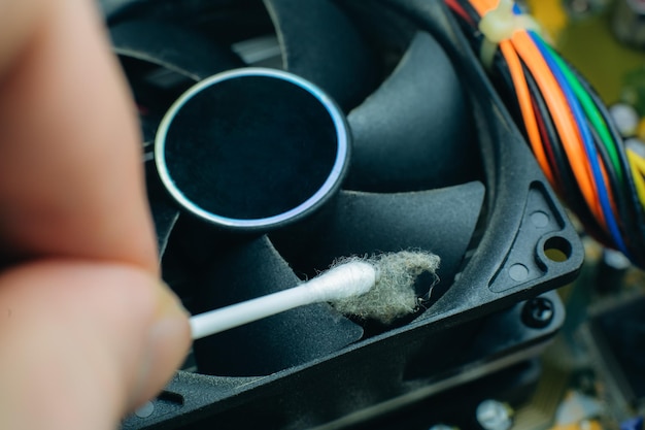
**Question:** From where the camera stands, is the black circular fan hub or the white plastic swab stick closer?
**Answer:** the white plastic swab stick

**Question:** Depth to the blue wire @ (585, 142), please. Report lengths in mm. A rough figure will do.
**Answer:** 181 millimeters

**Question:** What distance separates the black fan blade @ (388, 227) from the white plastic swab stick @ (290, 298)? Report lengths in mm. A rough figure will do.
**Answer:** 33 millimeters

